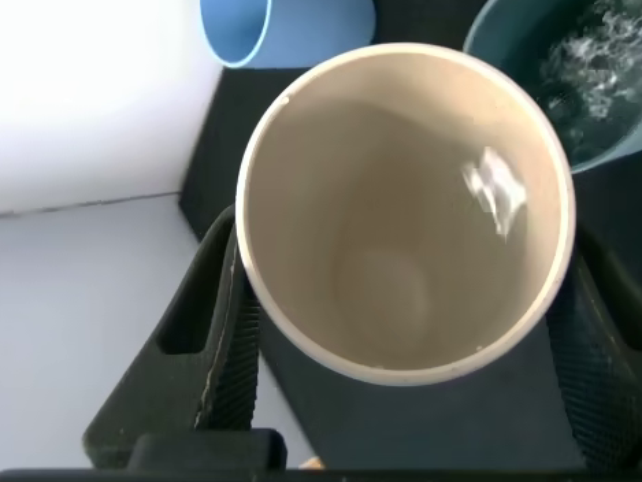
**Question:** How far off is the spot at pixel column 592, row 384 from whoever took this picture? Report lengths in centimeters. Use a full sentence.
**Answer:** The spot at pixel column 592, row 384 sits 8.2 cm from the camera.

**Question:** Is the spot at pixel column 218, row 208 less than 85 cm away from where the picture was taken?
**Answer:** yes

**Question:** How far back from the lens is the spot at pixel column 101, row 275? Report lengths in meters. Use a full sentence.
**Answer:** The estimated depth of the spot at pixel column 101, row 275 from the camera is 0.526 m.

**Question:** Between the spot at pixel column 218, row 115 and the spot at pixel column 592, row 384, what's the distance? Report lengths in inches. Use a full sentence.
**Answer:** The estimated distance from the spot at pixel column 592, row 384 to the spot at pixel column 218, row 115 is 19.0 in.

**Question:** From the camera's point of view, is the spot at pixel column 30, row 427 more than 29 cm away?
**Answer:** yes

